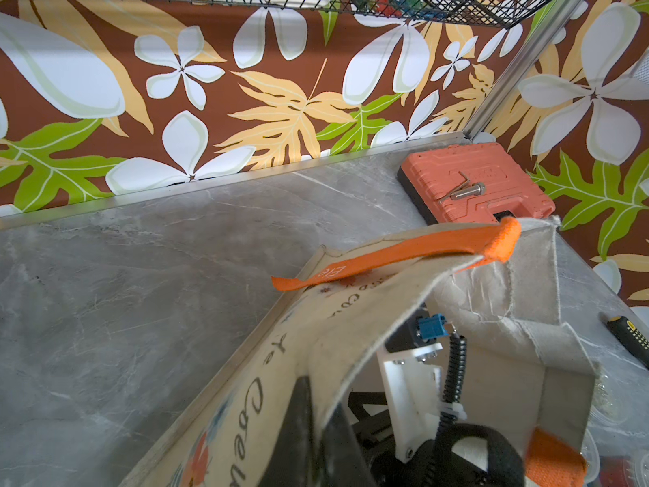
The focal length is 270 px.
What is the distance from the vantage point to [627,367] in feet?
1.542

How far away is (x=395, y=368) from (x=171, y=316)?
273mm

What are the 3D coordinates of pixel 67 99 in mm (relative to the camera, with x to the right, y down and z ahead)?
(-290, -152, 292)

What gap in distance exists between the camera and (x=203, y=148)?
0.426 m

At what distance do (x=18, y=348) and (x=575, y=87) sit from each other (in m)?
0.984

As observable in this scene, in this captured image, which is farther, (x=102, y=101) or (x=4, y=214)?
(x=4, y=214)

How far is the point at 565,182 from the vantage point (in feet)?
2.103

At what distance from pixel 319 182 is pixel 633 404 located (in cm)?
58.9

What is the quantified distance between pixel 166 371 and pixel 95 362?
0.073m

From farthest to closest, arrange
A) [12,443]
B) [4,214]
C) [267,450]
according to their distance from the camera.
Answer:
[4,214] > [12,443] > [267,450]

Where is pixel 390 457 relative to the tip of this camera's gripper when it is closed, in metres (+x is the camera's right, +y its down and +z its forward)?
(0.046, 0.077, 0.080)

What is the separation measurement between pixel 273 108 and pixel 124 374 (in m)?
0.388

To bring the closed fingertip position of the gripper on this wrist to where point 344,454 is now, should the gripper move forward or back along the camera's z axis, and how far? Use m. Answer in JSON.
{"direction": "back", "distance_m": 0.032}

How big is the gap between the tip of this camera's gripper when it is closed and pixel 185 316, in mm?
292

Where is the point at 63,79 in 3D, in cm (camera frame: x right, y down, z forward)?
(-28.0, -16.4, 27.7)

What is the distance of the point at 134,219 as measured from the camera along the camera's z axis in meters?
0.376

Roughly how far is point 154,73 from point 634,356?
2.735 ft

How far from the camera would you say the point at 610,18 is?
0.522 meters

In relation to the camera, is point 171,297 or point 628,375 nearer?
point 171,297

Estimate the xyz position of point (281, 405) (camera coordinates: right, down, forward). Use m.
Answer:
(-0.014, 0.050, 0.090)

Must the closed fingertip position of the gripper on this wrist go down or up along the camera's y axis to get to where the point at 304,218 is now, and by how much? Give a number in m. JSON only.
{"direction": "up", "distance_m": 0.089}

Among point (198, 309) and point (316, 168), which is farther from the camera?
point (316, 168)

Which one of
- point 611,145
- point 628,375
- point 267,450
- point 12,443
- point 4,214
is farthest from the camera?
point 611,145

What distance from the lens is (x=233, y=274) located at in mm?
374

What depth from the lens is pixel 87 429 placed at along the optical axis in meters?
0.256

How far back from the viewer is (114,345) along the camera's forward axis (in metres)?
0.296

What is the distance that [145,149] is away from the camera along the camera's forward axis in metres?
0.381
